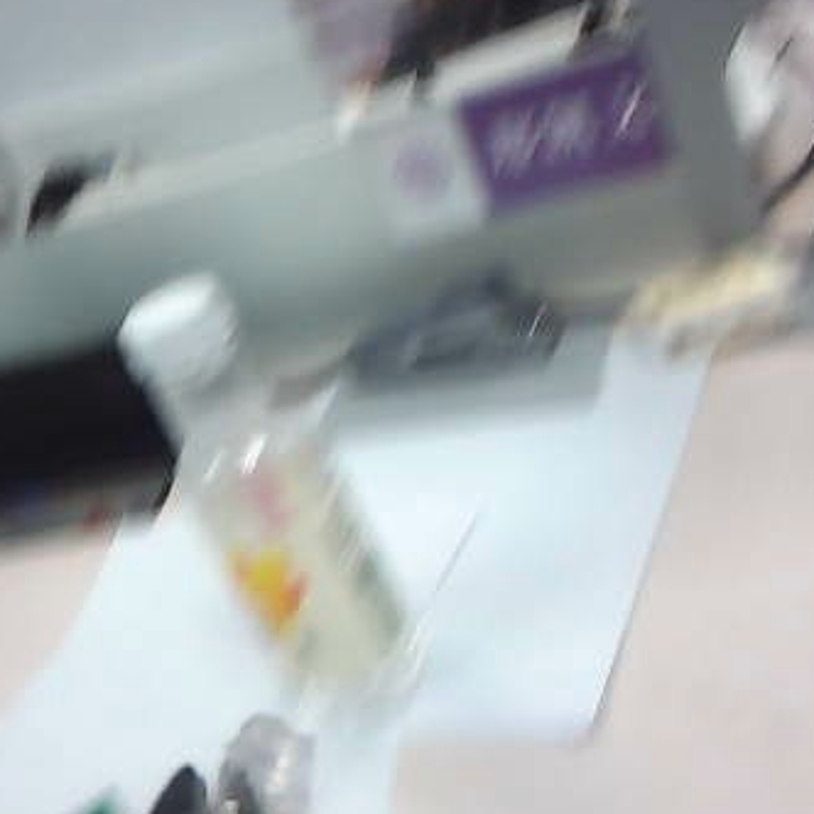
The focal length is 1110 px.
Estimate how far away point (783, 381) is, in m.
0.58
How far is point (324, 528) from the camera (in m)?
0.44
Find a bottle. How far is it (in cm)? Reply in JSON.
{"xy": [258, 479], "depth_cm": 42.6}
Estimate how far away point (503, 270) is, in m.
0.71
